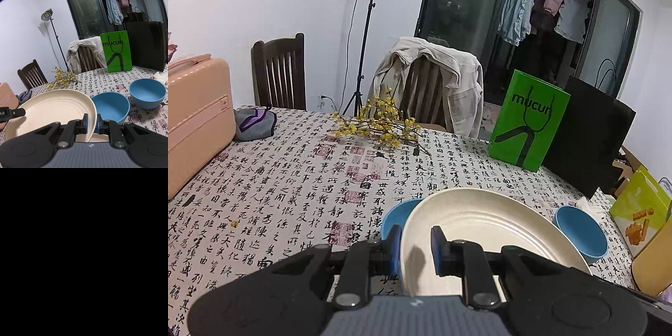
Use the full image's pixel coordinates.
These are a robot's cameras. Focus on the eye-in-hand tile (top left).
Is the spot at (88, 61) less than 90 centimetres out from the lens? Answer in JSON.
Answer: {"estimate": false}
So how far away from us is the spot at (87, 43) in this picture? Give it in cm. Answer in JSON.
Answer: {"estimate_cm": 125.1}
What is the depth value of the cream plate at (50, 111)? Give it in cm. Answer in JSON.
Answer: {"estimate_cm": 20.2}
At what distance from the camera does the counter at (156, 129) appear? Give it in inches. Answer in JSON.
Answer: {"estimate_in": 8.7}
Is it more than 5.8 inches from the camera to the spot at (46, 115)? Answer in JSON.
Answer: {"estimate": true}
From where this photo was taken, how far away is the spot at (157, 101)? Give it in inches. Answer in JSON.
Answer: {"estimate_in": 9.3}
